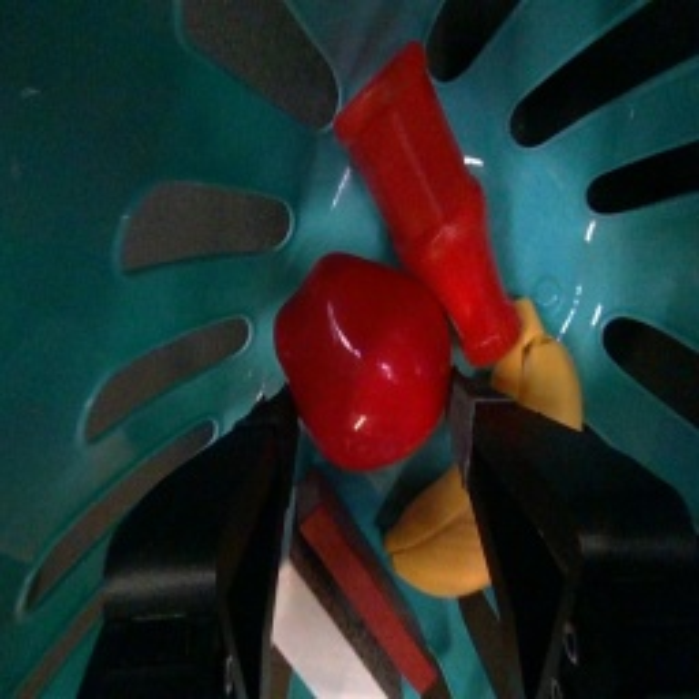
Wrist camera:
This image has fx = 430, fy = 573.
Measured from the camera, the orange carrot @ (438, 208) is 122 mm away.
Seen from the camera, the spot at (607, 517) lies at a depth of 72 mm.
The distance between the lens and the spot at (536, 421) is 103 mm.
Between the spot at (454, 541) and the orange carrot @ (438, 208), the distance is 87 mm.
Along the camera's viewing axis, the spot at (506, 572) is 106 mm out.
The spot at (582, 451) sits 89 mm from the camera.
